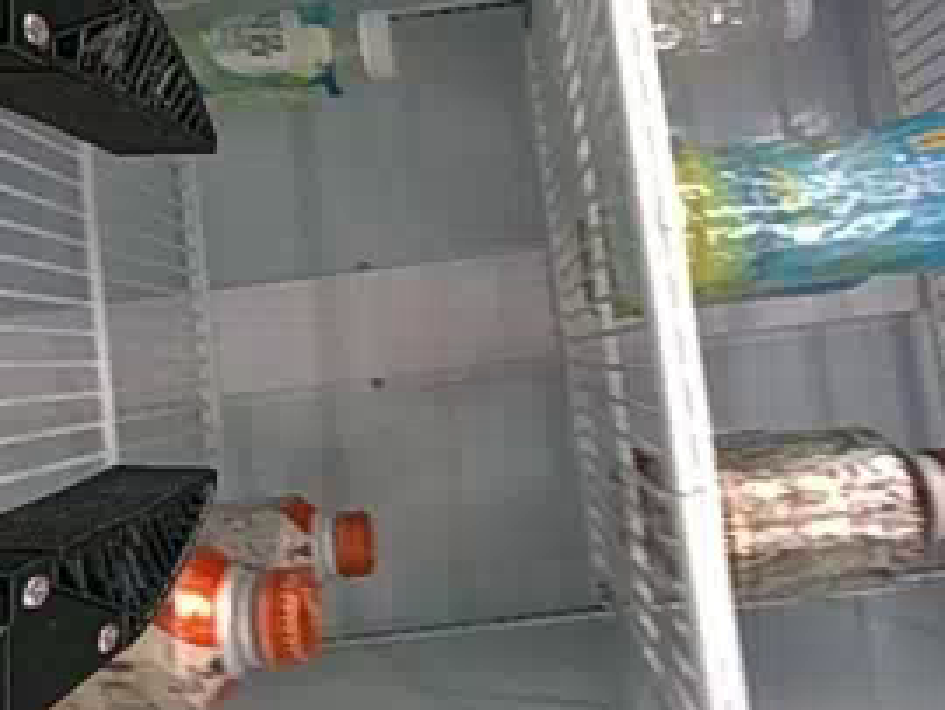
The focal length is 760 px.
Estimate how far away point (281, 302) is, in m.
0.59
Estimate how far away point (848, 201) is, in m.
0.30
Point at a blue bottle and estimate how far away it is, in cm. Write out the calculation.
Pixel: (911, 197)
Endpoints: (897, 122), (915, 271)
Span in pixels = √((915 − 897)² + (271 − 122)²) = 150 px
Real span ≈ 6.1 cm
Depth = focal length × real span ÷ span in pixels = 760 × 6.1 ÷ 150 = 30.9 cm
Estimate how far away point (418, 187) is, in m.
0.60
